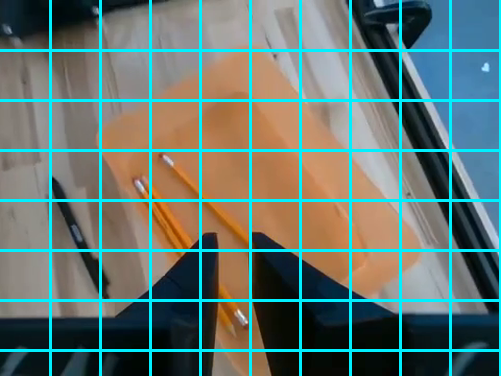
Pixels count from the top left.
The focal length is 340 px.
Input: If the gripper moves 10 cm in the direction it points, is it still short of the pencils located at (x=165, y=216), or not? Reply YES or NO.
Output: YES
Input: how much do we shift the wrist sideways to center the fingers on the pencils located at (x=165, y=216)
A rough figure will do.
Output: left 5 cm
